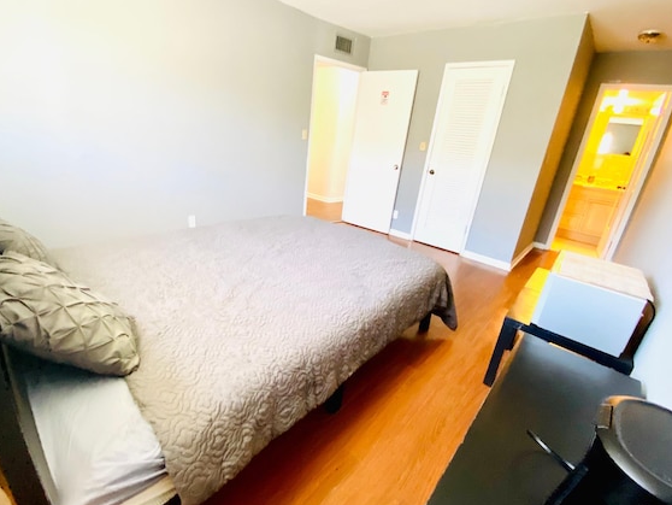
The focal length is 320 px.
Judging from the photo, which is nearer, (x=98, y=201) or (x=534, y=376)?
(x=534, y=376)

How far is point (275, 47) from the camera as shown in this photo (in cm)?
306

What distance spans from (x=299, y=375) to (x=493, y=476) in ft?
1.93

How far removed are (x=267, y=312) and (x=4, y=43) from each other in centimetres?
228

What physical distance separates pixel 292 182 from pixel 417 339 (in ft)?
7.66

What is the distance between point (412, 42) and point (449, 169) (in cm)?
151

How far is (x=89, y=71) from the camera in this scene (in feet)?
6.89

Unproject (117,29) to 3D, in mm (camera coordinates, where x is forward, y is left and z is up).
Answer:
(2141, 1529, 1555)

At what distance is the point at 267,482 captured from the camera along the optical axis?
4.06 feet

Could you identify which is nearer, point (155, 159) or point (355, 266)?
point (355, 266)

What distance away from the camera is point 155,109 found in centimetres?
246

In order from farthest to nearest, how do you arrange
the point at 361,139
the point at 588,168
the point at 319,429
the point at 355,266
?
the point at 588,168 > the point at 361,139 > the point at 355,266 > the point at 319,429

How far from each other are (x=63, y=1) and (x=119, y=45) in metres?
0.34

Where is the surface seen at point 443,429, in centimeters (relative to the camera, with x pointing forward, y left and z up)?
(155, -50, -83)

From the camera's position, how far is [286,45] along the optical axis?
3.14 metres

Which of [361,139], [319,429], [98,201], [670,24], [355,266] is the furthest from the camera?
[361,139]

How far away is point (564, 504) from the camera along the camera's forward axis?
0.61 meters

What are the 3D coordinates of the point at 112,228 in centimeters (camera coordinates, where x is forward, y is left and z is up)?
(250, 181, 20)

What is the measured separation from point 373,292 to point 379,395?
1.90 feet

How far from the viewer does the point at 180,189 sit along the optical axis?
280cm

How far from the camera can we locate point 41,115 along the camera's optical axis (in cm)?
199

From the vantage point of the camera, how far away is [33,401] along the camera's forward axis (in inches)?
32.0

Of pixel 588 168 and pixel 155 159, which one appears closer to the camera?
pixel 155 159
